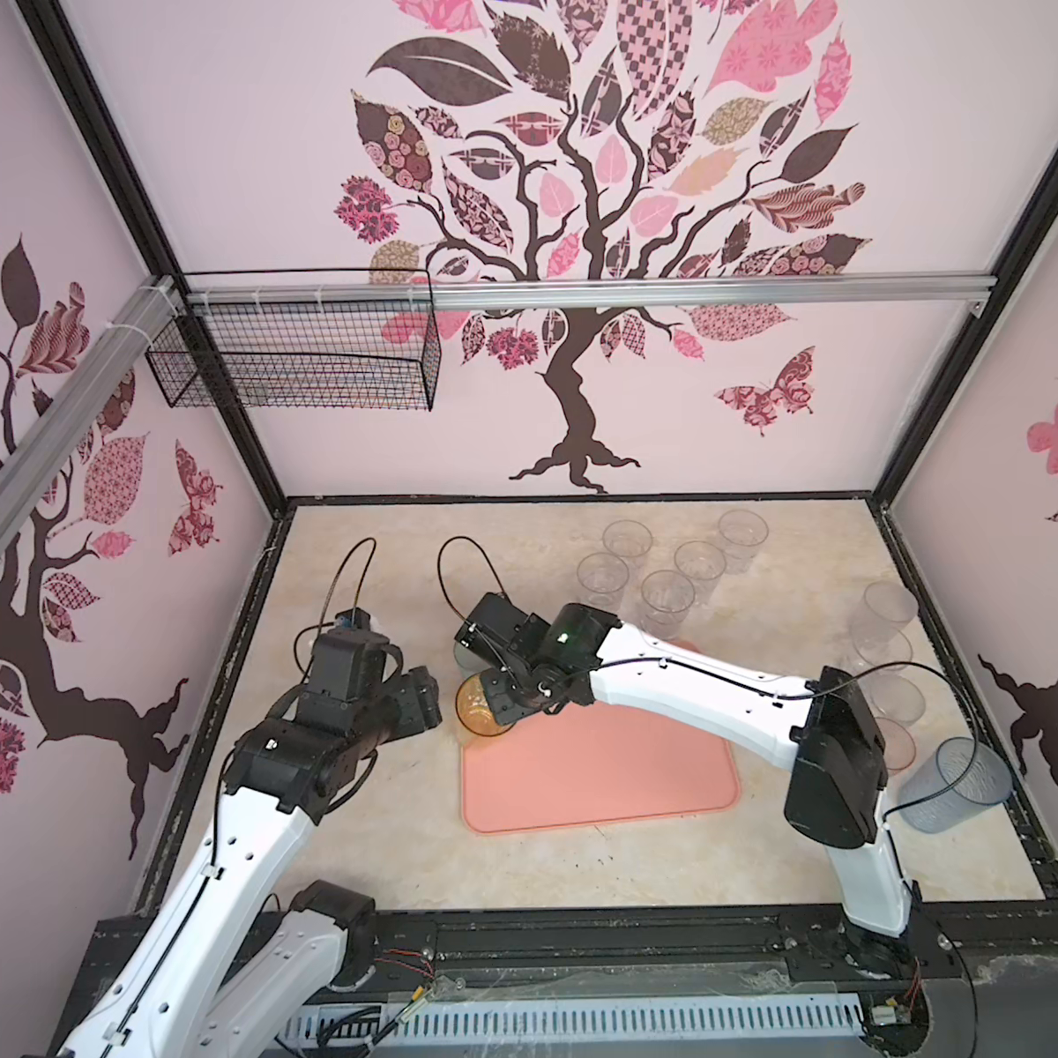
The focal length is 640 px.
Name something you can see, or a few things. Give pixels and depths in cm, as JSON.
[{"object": "black base rail", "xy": [991, 951], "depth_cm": 76.6}, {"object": "clear cup", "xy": [702, 562], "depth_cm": 109.1}, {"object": "clear cup", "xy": [741, 531], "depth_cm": 112.7}, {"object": "black wire basket", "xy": [233, 339], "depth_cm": 95.8}, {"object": "clear cup", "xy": [625, 540], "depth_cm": 112.9}, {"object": "white slotted cable duct", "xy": [810, 1011], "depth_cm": 72.4}]
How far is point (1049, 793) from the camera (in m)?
0.89
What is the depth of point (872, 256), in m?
0.93
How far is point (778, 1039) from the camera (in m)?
0.71
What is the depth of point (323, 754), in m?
0.50
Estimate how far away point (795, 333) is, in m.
1.03
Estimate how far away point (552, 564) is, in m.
1.13
